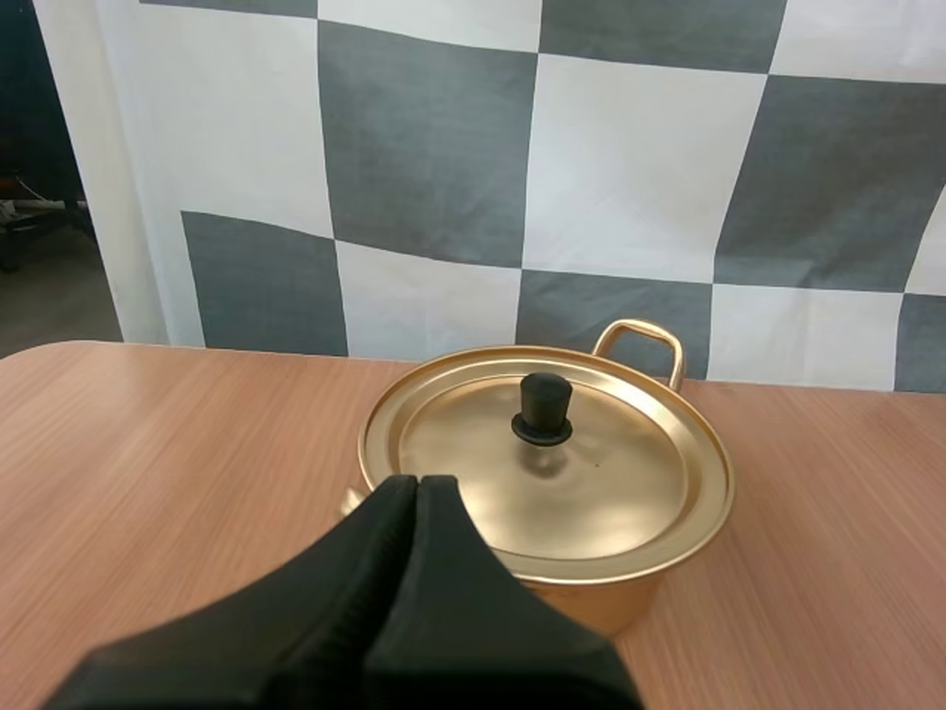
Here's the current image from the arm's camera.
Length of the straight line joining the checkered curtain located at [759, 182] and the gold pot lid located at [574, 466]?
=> Roughly 11.7 inches in a straight line.
